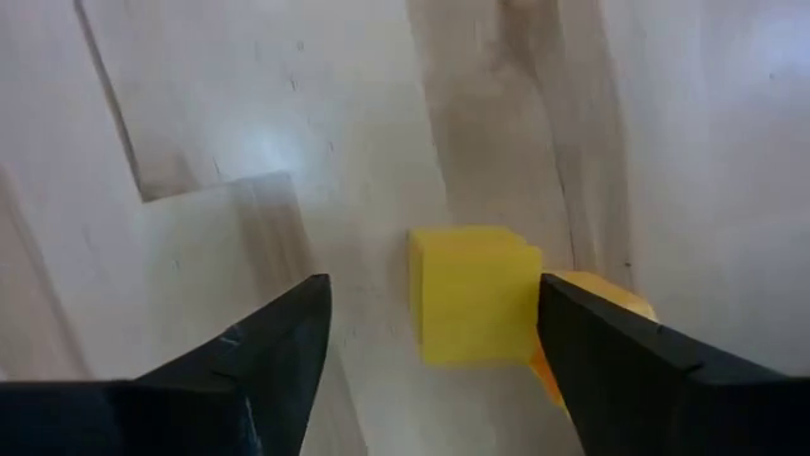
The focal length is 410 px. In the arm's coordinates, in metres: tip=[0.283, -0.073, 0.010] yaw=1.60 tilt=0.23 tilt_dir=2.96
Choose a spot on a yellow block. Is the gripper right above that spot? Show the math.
Yellow block: pixel (476, 270)
Where the gripper would land: (443, 295)
Error right in the image: about 0.007 m
Error up in the image: about 0.008 m
Image right, in the arm's axes = (cos(yaw), sin(yaw)) = (cos(1.60), sin(1.60)) = (-0.029, 1.000)
Image up, in the arm's axes = (-sin(yaw), cos(yaw)) = (-1.000, -0.029)
Move = error right * image right + error up * image up = 0.007 * (-0.029, 1.000) + 0.008 * (-1.000, -0.029) = (-0.008, 0.007) m
Goal = tip + move = (0.283, -0.073) + (-0.008, 0.007) = (0.275, -0.066) m
Length of the move = sqrt((-0.008)^2 + 0.007^2) = 0.011 m
Lined up (within 0.02 m)? 0.011 < 0.02, so yes
